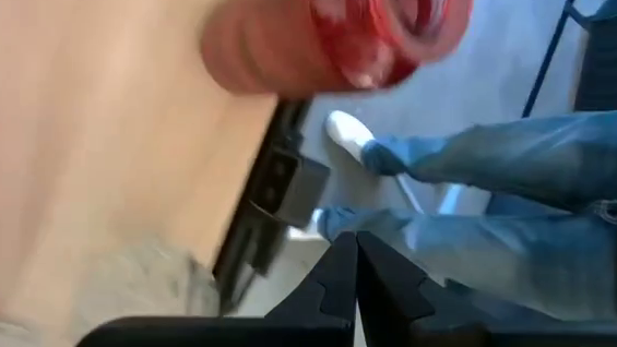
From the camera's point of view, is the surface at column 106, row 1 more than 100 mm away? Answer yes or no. yes
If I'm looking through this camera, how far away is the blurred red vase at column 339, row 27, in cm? In this image, the depth of the blurred red vase at column 339, row 27 is roughly 10.2 cm.
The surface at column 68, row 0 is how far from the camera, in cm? From the viewpoint of this photo, the surface at column 68, row 0 is 15.9 cm away.
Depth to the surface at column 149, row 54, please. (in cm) Relative to the camera, the surface at column 149, row 54 sits at a depth of 17.8 cm.
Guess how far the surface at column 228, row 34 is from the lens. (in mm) Relative to the camera, the surface at column 228, row 34 sits at a depth of 160 mm.
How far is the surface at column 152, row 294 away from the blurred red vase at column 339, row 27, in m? Straight-line distance, the surface at column 152, row 294 to the blurred red vase at column 339, row 27: 0.175 m.
